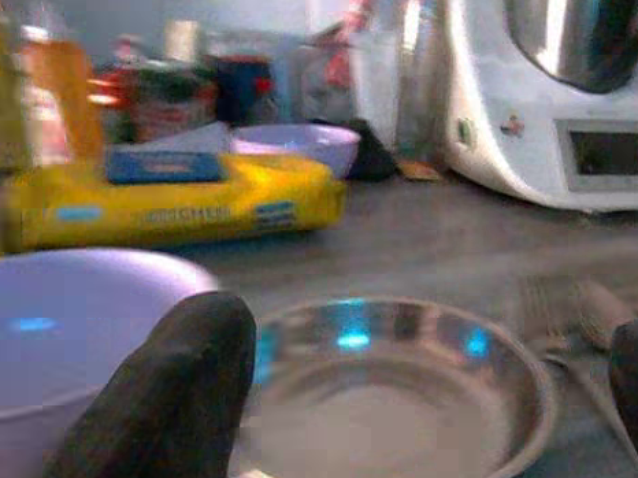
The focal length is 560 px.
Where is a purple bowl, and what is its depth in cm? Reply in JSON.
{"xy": [333, 145], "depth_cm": 58.6}
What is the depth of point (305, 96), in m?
0.70
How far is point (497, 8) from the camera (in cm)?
61.1
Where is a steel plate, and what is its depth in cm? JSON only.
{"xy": [390, 406], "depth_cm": 26.5}
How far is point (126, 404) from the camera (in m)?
0.07
